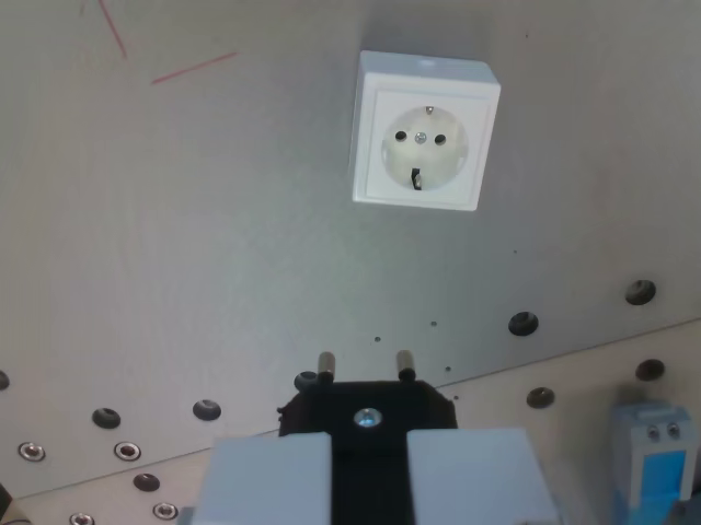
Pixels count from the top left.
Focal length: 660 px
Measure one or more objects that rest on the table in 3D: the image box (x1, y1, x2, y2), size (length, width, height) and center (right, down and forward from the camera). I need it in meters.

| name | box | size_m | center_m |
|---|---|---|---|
| white power socket | [350, 51, 501, 210] | [0.061, 0.061, 0.053] | [0.032, -0.067, 0.323] |

